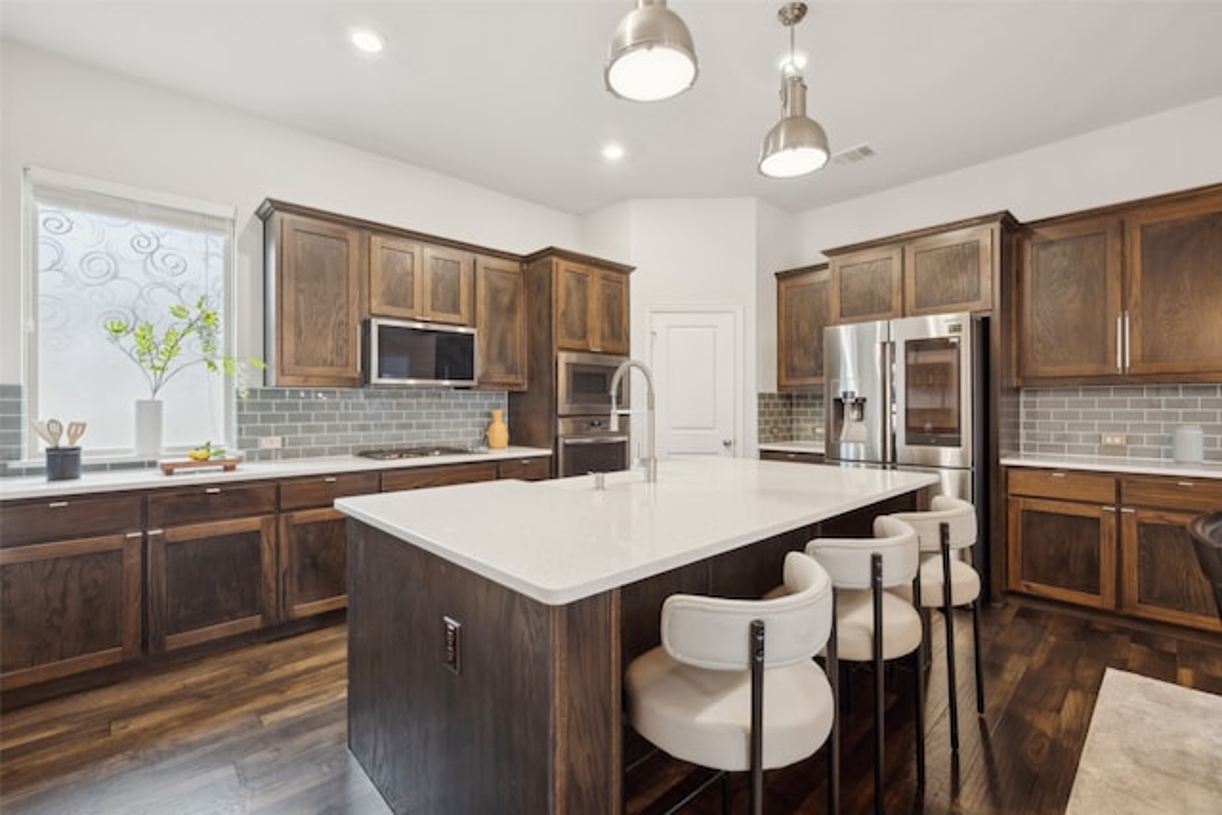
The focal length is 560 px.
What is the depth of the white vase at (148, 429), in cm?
301.6
